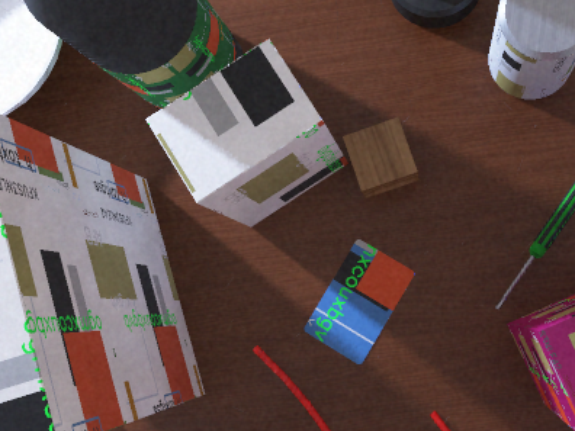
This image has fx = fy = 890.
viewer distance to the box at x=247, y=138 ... 0.563 meters
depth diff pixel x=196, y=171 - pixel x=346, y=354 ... -0.138 meters
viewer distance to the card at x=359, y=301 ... 0.707 meters
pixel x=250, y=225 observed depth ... 0.722 meters
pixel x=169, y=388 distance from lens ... 0.637 meters
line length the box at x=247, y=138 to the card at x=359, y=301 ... 0.203 meters
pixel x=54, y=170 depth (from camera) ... 0.552 meters
